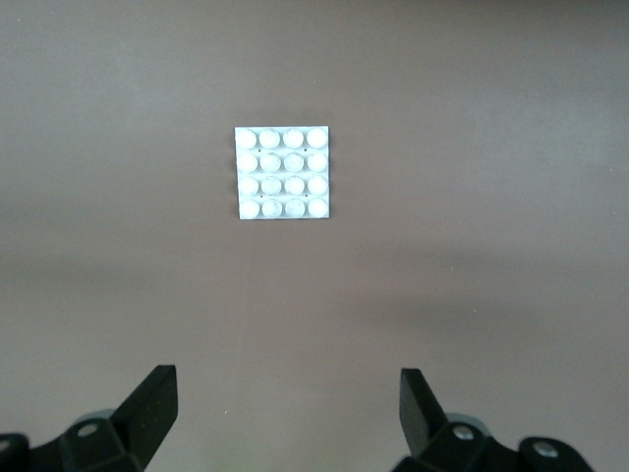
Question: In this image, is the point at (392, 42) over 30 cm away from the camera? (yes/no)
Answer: yes

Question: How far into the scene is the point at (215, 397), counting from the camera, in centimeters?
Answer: 61.2 cm

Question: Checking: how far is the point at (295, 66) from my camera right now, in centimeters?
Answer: 50.9 cm

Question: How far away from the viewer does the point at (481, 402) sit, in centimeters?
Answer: 62.2 cm

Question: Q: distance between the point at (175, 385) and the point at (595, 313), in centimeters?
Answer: 64.4 cm

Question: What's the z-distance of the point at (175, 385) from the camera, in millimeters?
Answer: 205 mm

